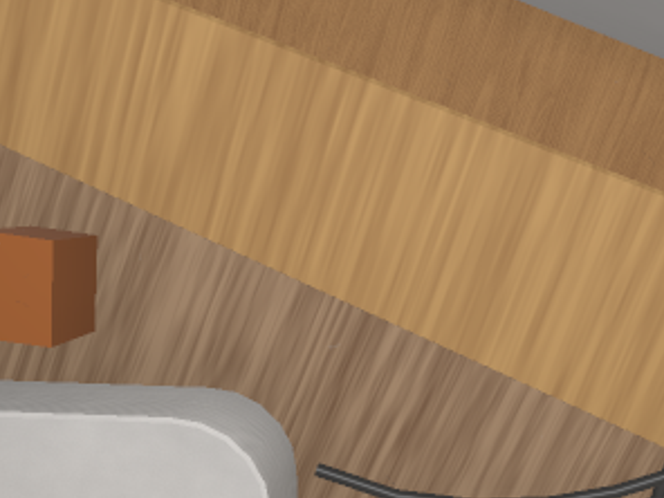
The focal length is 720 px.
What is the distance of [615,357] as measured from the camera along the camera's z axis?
11.50 inches

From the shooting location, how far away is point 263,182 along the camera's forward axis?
1.037 feet

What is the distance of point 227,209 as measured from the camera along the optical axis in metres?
0.32

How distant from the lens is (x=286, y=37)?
43.45 inches

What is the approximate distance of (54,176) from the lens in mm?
333

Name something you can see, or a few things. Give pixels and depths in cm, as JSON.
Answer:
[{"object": "block", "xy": [37, 286], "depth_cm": 30.2}]
